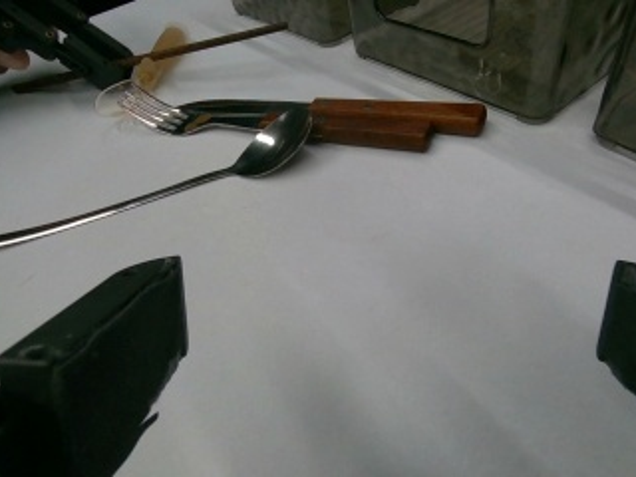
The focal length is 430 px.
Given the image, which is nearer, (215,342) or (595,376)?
(595,376)

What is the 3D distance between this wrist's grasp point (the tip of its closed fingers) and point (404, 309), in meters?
0.049

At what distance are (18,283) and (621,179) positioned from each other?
276 mm

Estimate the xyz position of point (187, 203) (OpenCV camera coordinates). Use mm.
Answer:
(-66, -18, 226)

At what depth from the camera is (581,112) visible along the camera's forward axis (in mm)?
206

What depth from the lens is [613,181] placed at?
17.2cm

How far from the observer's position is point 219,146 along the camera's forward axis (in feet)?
0.842

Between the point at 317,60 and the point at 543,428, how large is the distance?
26.7 cm

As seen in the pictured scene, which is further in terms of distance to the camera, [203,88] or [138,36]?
[138,36]

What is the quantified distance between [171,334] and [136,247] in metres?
0.143

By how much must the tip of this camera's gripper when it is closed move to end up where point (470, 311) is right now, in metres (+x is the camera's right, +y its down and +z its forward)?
(0.037, 0.019, 0.036)

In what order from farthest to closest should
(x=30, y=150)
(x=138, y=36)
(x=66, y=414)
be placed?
(x=138, y=36)
(x=30, y=150)
(x=66, y=414)

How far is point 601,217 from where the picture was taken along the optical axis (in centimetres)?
16.1

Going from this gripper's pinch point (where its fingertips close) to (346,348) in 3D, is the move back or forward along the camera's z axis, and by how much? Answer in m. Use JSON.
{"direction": "forward", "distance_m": 0.038}

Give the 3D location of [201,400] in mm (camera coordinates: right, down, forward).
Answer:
(-39, 55, 149)

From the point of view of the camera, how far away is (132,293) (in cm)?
7.2

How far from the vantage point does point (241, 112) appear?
0.266 metres

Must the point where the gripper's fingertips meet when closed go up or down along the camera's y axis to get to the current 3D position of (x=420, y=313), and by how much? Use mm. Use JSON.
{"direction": "down", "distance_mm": 20}

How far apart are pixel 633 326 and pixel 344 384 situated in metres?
0.090

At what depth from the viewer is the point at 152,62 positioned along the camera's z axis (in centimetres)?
33.0

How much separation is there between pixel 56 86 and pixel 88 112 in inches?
3.11

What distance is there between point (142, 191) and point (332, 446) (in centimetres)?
17.6

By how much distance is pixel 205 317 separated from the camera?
6.83 inches

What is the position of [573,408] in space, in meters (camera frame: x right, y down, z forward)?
(0.073, 0.049, 0.119)

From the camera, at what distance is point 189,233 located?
210 mm

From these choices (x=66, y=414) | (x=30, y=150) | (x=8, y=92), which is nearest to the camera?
(x=66, y=414)

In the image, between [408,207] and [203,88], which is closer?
[408,207]
